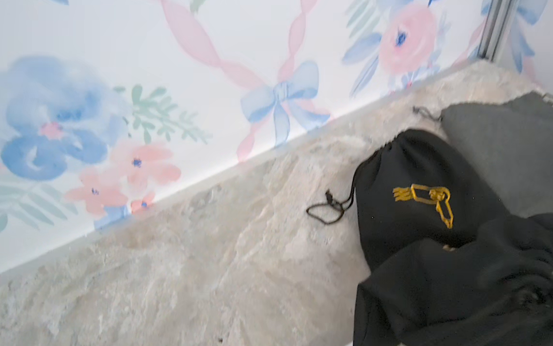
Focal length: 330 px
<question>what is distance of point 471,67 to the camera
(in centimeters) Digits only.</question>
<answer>65.2</answer>
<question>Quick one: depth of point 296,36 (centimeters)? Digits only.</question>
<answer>51.1</answer>
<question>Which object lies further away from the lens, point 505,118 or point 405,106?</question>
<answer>point 405,106</answer>
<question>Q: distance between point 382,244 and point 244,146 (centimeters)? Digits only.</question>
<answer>29.4</answer>
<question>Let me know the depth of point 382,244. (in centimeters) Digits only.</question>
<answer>36.4</answer>
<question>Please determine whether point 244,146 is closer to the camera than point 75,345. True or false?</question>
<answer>False.</answer>
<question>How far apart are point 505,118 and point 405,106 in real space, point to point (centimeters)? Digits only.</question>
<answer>17.1</answer>
